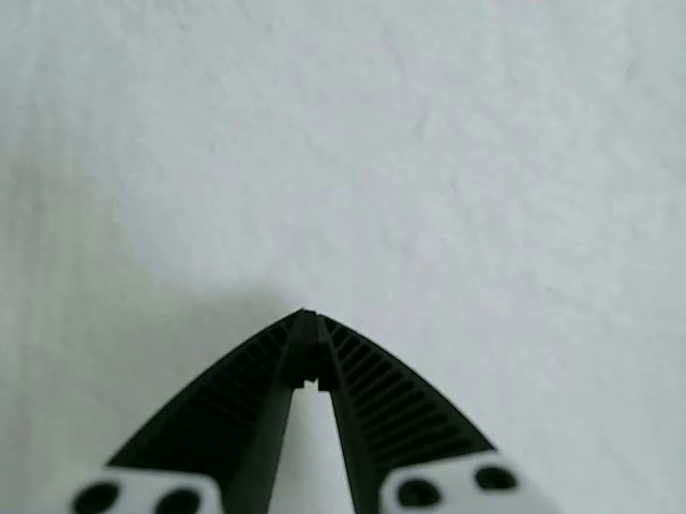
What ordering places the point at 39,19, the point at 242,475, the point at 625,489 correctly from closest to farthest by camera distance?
1. the point at 242,475
2. the point at 625,489
3. the point at 39,19

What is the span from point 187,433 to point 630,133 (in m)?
0.146

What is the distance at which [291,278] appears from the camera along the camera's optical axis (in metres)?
0.146

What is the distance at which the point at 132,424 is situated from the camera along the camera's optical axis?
0.143 m

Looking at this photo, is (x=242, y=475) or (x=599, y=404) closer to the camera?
(x=242, y=475)

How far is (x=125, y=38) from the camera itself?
0.531 feet

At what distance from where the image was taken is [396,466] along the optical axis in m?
0.079

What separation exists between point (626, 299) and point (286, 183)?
0.345 ft

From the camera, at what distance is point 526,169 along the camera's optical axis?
0.146 meters

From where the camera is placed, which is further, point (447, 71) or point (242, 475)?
point (447, 71)

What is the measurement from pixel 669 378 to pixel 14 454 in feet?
0.624

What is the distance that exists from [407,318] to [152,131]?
0.330 feet

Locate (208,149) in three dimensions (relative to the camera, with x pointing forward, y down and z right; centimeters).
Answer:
(15.4, -3.5, -4.3)

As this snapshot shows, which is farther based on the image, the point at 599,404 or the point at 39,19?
the point at 39,19

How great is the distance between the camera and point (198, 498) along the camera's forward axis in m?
0.070

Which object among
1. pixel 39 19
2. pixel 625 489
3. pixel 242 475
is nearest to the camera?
pixel 242 475

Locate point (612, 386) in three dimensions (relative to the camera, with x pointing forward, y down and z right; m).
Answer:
(0.136, 0.036, 0.076)

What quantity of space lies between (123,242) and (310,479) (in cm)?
9.1

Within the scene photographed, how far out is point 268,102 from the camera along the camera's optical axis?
0.510 feet

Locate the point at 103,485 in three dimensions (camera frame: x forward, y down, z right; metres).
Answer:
(0.072, 0.034, -0.035)

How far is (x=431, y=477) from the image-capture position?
7.5cm

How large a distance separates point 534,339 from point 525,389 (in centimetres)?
1.4

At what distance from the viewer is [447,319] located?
14.1 cm
